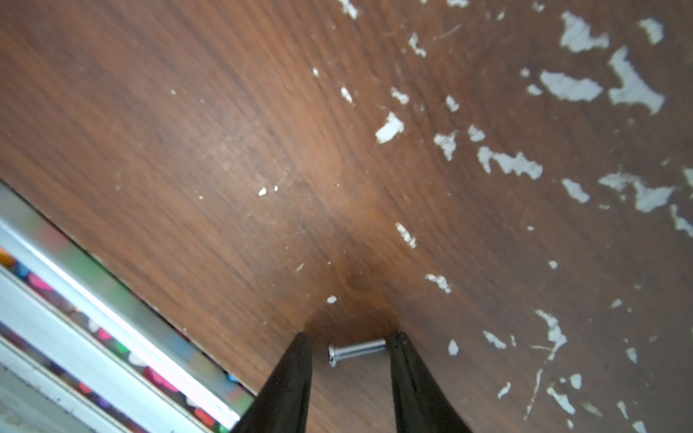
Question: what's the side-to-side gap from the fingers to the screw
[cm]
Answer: 1.0 cm right

